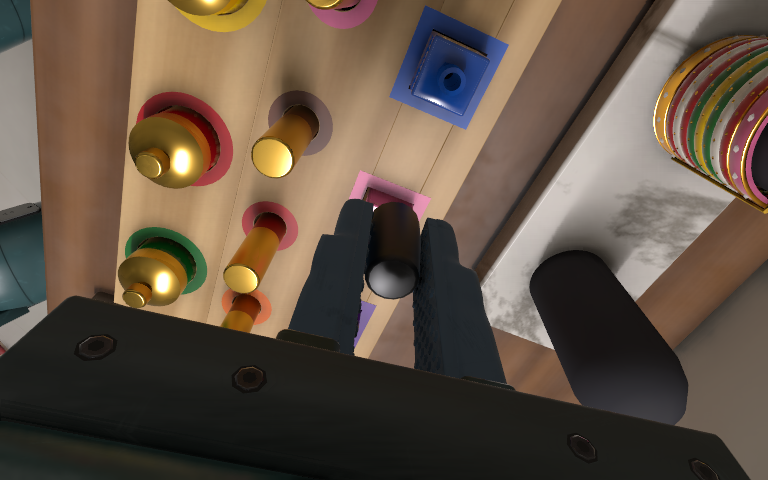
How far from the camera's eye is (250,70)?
225 mm

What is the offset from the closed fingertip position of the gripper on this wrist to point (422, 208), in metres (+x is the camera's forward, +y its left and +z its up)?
(0.110, -0.021, 0.017)

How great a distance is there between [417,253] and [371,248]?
1.5 centimetres

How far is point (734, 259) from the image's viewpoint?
0.998 ft

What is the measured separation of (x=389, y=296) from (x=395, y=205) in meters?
0.037

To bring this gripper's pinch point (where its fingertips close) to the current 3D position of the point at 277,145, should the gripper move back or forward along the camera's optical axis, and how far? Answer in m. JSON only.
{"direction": "forward", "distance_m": 0.033}

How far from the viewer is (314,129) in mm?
232

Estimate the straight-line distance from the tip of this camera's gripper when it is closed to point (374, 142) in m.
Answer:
0.106

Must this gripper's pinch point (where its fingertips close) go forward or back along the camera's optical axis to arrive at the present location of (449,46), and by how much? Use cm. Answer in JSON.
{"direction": "forward", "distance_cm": 4.4}

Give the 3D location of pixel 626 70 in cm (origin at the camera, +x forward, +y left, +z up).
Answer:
(22.2, -13.2, 9.2)

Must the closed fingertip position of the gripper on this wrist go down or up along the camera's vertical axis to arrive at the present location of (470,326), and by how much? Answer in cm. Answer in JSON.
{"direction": "down", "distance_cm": 2.4}

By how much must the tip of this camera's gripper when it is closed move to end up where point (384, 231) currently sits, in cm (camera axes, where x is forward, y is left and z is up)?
(-1.7, 0.3, 0.0)

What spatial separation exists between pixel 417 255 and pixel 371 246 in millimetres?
15

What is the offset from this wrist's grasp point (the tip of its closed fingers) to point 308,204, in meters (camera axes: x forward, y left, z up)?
(0.113, 0.053, 0.020)

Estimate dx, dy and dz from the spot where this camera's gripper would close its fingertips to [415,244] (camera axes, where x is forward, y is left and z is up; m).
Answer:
(-0.018, -0.007, -0.004)

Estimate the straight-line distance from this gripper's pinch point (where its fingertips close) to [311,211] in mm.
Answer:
127

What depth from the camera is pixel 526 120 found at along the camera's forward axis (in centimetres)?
25.9

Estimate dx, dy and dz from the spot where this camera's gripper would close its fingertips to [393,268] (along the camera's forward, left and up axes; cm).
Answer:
(-2.8, 0.1, -1.1)

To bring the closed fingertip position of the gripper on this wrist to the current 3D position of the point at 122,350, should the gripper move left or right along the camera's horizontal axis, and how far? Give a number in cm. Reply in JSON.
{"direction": "left", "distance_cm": 3.9}

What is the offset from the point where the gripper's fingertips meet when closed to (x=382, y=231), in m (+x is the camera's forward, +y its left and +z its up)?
(-0.017, 0.004, 0.000)
